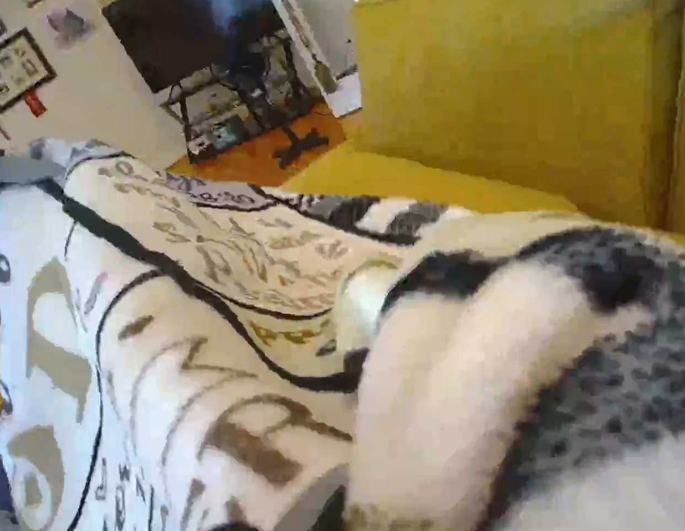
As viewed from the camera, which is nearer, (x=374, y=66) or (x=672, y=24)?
(x=672, y=24)

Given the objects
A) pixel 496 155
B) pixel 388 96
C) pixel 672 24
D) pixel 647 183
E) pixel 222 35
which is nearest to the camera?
pixel 672 24

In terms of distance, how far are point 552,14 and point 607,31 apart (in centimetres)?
6.8

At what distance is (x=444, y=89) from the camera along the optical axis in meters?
0.725

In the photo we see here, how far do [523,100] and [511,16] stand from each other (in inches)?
3.84

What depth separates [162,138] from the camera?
5.163 metres

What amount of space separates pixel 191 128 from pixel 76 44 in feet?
3.917

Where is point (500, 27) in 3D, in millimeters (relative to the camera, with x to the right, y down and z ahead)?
(178, -288, 613)

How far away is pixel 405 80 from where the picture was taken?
2.684 ft

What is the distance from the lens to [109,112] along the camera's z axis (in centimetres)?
495.5

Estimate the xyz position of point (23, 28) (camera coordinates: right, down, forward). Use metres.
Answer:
(-2.720, -1.972, 4.543)

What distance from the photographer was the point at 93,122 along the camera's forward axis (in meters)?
4.927

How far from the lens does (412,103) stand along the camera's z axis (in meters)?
0.810

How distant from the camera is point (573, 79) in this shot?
547 millimetres

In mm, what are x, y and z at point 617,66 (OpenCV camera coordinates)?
(278, -213, 511)

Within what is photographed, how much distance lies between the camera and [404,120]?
0.840 m

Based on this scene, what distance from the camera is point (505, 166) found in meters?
0.653

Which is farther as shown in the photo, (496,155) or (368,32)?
(368,32)

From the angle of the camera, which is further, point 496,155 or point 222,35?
point 222,35

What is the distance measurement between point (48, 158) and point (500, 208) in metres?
0.451

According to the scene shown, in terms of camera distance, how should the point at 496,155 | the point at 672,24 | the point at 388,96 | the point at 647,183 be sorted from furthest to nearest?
the point at 388,96, the point at 496,155, the point at 647,183, the point at 672,24

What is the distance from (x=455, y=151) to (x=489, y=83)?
0.372 ft

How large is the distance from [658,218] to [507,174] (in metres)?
0.196
